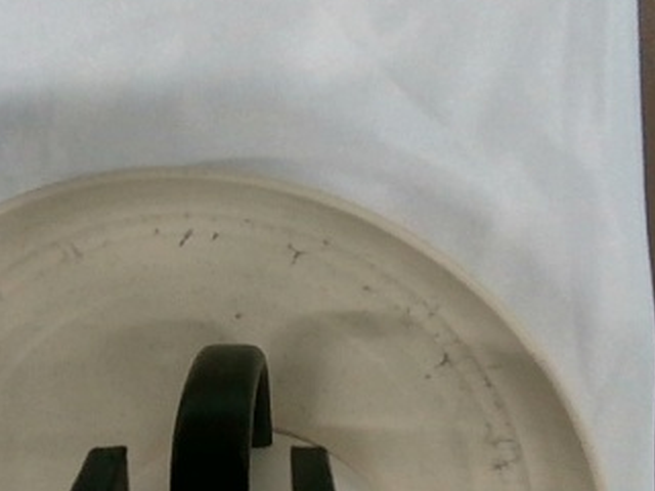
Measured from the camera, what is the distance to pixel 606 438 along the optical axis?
0.23m

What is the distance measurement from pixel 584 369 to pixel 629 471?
0.111ft

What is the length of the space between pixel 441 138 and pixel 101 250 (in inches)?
3.97

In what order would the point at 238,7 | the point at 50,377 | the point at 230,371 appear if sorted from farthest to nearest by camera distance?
the point at 50,377
the point at 238,7
the point at 230,371

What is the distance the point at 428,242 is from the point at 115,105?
0.10 meters

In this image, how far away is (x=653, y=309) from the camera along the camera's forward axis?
0.23 m

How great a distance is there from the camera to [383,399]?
23.2 centimetres

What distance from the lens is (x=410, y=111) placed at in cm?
21.8

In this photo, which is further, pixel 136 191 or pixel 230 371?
pixel 136 191

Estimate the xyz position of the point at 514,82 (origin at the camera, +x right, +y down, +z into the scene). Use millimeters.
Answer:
(50, -44, 216)

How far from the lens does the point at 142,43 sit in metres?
0.21

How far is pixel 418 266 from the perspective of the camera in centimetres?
22.1

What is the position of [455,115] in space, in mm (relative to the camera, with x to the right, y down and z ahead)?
(34, -36, 218)

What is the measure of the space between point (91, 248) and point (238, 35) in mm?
73

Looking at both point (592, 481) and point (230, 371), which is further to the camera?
point (592, 481)

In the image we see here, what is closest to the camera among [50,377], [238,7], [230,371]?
[230,371]

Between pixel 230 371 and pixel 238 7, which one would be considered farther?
pixel 238 7

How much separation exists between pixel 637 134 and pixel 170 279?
0.14 meters

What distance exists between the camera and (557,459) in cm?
23.1

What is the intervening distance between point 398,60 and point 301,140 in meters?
0.03

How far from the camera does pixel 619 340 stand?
23.1 cm

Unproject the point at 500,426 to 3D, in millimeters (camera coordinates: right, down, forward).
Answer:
(48, 51, 230)

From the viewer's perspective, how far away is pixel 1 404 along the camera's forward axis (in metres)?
0.24
